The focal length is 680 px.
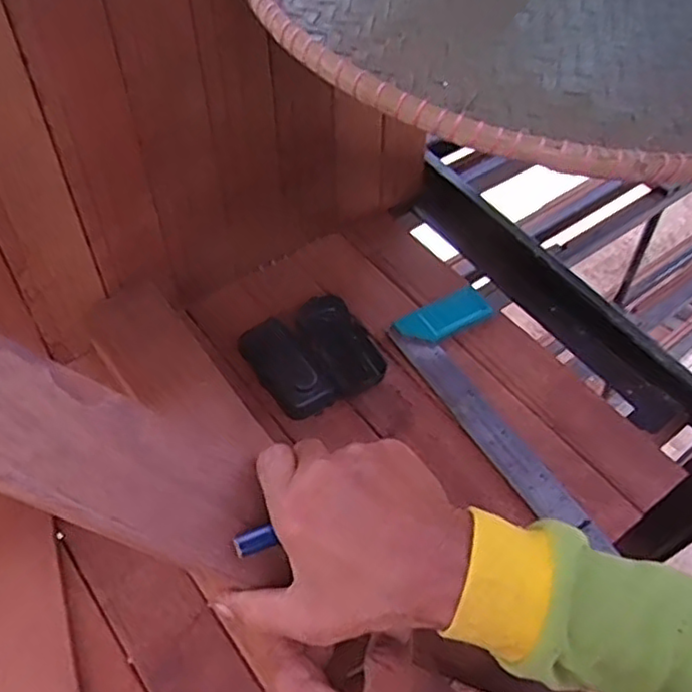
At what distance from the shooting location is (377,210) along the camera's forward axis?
789mm

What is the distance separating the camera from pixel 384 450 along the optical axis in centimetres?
33.4

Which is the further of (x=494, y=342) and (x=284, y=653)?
(x=494, y=342)

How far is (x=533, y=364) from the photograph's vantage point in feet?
2.195

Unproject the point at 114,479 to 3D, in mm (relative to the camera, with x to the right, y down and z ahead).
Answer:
(-111, 65, 321)

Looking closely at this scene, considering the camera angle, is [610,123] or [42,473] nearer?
[42,473]

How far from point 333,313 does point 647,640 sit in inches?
16.42

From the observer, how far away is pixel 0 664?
1.512 feet

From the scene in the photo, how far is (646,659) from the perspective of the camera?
304 millimetres

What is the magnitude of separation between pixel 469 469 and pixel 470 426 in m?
0.041

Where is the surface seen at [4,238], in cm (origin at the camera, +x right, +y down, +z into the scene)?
(-26.9, -8.5, 52.4)

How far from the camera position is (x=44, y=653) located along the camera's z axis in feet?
1.533

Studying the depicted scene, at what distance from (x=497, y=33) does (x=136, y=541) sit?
1.078 ft

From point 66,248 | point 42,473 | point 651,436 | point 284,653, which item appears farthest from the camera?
point 651,436

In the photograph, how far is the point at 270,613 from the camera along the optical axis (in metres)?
0.324

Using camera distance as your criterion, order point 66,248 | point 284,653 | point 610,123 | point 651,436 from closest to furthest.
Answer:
point 284,653 < point 610,123 < point 66,248 < point 651,436

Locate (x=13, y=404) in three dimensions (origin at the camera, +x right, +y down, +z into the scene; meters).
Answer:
(-0.153, 0.027, 0.306)

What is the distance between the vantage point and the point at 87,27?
471 mm

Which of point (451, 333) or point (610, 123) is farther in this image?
point (451, 333)

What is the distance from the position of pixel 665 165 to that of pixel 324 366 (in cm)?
34.6

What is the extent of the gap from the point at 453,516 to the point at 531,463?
0.984 ft

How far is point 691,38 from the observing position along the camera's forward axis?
1.264 ft

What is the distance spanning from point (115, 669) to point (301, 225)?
44.5cm
